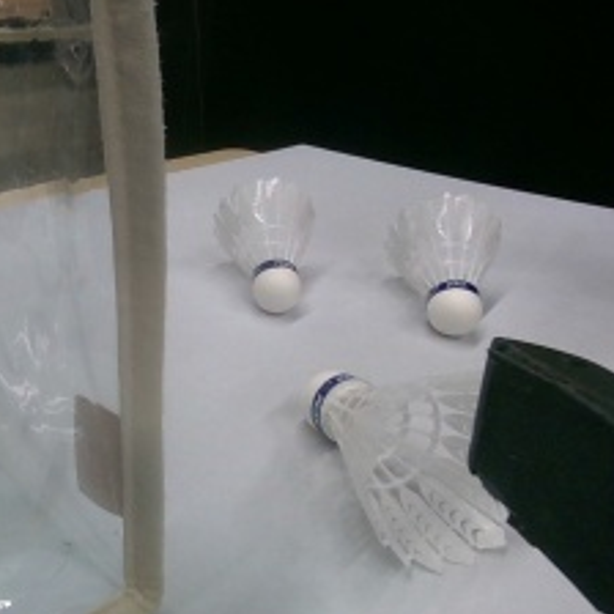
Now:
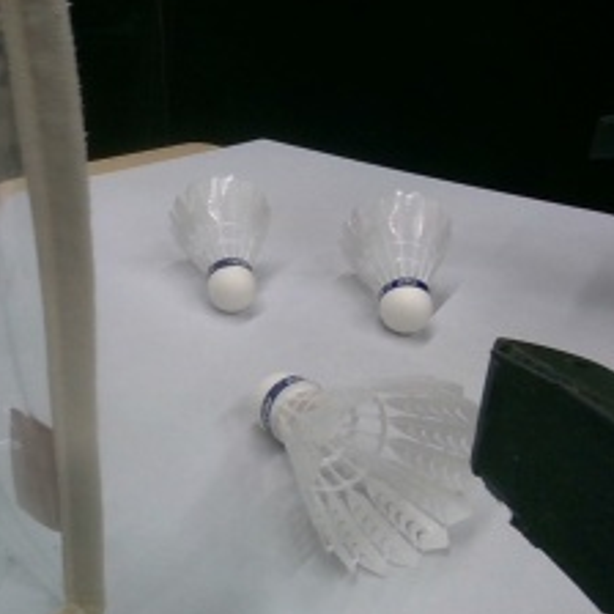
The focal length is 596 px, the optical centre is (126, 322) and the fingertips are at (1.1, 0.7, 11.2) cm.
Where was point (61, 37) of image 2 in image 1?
[148, 33]
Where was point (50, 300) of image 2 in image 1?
[124, 288]
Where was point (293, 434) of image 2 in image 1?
[345, 430]
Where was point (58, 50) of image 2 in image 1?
[144, 46]
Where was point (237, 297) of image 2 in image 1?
[282, 298]
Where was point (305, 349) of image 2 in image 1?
[353, 349]
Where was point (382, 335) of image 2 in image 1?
[430, 337]
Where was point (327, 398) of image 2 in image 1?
[379, 396]
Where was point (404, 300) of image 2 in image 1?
[452, 302]
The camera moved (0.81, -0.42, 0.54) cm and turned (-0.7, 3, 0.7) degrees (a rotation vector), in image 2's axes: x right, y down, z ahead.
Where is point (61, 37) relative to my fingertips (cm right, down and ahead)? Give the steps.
Same point in image 1: (148, 33)
Lens distortion: small
Corrected for the turn = (148, 33) rotated by (0.7, -3, -0.7) degrees = (113, 24)
Shift in x = 113 - 61 = 52 px
Pixels from centre = 113 - 126 = -13 px
Depth = (focal length * move right - pixels from centre * move ahead) / shift = (596 * 0.81 - (-13) * 0.54) / 52 = (482.76 - (-7.02)) / 52 = 489.78 / 52 = 9.4 cm
Right of the camera = (x - centre x) * depth / focal length = (61 - 126) * 9.4 / 596 = -1.0 cm
Down from the camera = (y - centre y) * depth / focal length = (37 - 322) * 9.4 / 596 = -4.5 cm
Offset = (right, down, depth) - fingertips = (-1.0, -4.5, 9.4) - (1.1, 0.7, 11.2) = (-2.1, -5.2, -1.8) cm
Between the fingers? no
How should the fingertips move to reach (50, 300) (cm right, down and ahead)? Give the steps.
Same point in image 1: (124, 288)
Lens distortion: small
Corrected for the turn = (124, 288) rotated by (0.7, -3, -0.7) degrees = (92, 281)
Shift in x = 92 - 50 = 42 px
Pixels from centre = 92 - 126 = -34 px
Depth = (focal length * move right - pixels from centre * move ahead) / shift = (596 * 0.81 - (-34) * 0.54) / 42 = (482.76 - (-18.36)) / 42 = 501.12 / 42 = 11.9 cm
Right of the camera = (x - centre x) * depth / focal length = (50 - 126) * 11.9 / 596 = -1.5 cm
Down from the camera = (y - centre y) * depth / focal length = (300 - 322) * 11.9 / 596 = -0.4 cm
Offset = (right, down, depth) - fingertips = (-1.5, -0.4, 11.9) - (1.1, 0.7, 11.2) = (-2.6, -1.1, 0.7) cm
Between the fingers? maybe
